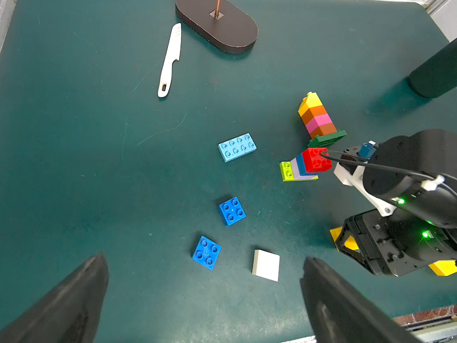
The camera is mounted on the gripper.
Looking at the blue brick located at (207, 251), how wide is it?
Answer:
0.032 meters.
Which is closer: the blue brick located at (207, 251), the yellow brick located at (311, 102)?
Answer:
The blue brick.
